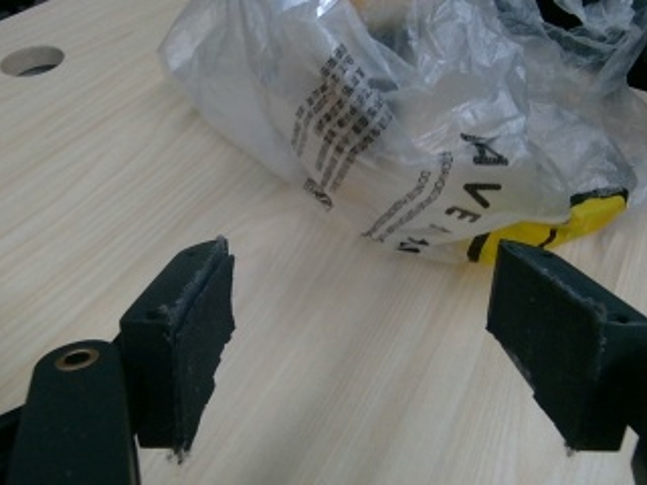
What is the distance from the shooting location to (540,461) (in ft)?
0.62

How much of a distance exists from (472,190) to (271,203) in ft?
0.44

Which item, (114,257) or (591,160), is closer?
(591,160)

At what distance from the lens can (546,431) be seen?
0.643ft

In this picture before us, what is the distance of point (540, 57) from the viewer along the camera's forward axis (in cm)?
31.0

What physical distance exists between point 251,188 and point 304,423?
5.90 inches

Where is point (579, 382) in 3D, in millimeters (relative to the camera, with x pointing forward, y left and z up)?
(74, -43, -24)

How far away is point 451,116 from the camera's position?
177 mm

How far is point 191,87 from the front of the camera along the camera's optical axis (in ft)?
0.94

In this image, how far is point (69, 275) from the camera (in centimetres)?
23.9

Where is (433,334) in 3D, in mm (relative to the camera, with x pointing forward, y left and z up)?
(224, -56, -47)

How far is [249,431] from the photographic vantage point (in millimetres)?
192

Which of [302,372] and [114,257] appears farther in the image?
[114,257]

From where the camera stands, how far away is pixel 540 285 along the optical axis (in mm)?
84

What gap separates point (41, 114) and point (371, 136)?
0.28m

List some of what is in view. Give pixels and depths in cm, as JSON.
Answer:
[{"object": "bag", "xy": [459, 122], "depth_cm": 17.6}]

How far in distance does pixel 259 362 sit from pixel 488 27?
184 mm

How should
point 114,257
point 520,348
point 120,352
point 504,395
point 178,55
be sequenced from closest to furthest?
1. point 120,352
2. point 520,348
3. point 504,395
4. point 114,257
5. point 178,55
